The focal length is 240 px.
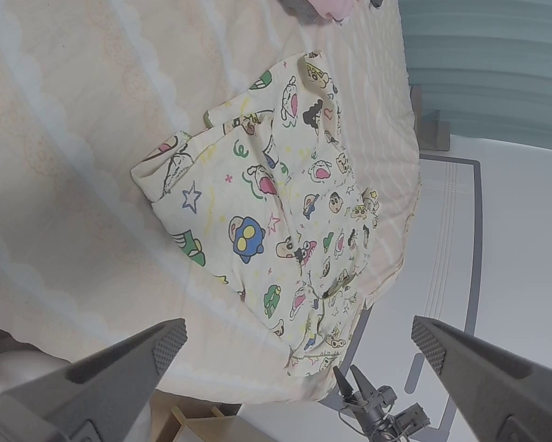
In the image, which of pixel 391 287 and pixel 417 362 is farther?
pixel 391 287

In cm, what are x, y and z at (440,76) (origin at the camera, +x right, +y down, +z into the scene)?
(102.9, -90.8, 114.6)

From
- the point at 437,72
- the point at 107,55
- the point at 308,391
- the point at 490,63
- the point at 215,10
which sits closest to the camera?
the point at 107,55

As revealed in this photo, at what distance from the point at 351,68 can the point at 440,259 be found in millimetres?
926

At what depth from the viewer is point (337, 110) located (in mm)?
310

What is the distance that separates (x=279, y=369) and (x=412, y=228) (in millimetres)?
968

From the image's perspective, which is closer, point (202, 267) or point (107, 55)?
point (107, 55)

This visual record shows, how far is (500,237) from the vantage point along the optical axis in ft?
2.851

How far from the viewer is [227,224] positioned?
226 mm

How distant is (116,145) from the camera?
0.463ft

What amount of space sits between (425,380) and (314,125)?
945 millimetres

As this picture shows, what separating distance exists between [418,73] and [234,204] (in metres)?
1.661

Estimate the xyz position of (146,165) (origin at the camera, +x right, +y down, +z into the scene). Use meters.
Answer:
(-0.092, -0.038, 0.157)

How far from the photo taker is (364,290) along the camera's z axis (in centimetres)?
70.2

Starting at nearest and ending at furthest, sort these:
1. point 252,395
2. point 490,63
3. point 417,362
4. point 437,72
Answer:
point 252,395, point 417,362, point 490,63, point 437,72

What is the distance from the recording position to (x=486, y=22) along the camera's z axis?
2.332 feet

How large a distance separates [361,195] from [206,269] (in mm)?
459

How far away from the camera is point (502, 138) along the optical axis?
116.3cm

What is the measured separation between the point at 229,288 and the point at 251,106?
189 mm

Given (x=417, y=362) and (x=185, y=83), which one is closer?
(x=185, y=83)

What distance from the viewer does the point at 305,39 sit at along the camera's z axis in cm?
27.2

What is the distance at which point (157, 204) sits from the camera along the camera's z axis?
166mm

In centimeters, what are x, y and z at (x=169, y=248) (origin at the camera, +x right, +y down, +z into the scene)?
(-8.8, 2.3, 19.1)
